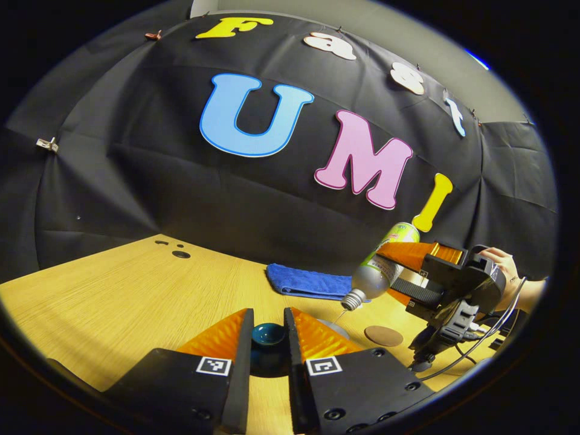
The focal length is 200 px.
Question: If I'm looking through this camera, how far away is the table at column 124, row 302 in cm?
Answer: About 17.2 cm

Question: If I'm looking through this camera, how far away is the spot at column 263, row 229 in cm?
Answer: About 64.0 cm

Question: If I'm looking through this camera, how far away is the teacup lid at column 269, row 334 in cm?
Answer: About 10.1 cm

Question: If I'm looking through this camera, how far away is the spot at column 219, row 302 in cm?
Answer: About 30.0 cm

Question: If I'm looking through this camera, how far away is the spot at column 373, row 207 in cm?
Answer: About 68.4 cm

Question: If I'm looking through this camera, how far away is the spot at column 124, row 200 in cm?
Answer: About 47.4 cm

